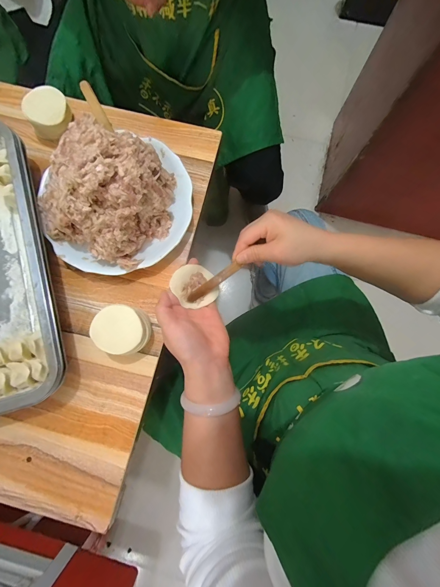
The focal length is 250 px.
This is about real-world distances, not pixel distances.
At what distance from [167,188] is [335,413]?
0.343 meters

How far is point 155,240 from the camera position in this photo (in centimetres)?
37.2

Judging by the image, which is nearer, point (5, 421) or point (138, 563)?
point (5, 421)

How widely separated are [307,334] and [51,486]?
466 mm

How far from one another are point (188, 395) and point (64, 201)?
266 millimetres

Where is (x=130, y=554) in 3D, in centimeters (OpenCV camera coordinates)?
(-35.6, 104.2, 100.0)

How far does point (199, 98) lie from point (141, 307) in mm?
531

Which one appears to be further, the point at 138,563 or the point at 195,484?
the point at 138,563

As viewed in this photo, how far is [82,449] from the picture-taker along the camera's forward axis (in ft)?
1.098

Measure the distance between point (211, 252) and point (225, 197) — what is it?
0.246 m

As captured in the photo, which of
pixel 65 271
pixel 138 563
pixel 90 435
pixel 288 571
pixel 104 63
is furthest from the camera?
pixel 138 563

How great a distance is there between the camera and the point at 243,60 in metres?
0.547

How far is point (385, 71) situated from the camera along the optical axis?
2.457 feet

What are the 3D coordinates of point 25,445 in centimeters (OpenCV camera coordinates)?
(-26.1, 20.3, 33.7)

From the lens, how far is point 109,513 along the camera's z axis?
1.071ft

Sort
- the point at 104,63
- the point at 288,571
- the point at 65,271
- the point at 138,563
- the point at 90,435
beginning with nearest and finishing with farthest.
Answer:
the point at 288,571 < the point at 90,435 < the point at 65,271 < the point at 104,63 < the point at 138,563

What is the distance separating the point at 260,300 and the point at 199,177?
2.010 ft

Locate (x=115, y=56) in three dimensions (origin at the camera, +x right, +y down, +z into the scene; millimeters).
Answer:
(-233, -526, 557)

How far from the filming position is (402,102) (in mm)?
580

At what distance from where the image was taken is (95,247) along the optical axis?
331mm

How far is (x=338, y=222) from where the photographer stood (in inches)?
43.52

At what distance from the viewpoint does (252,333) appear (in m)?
0.586

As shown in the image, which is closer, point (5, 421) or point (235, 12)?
point (5, 421)
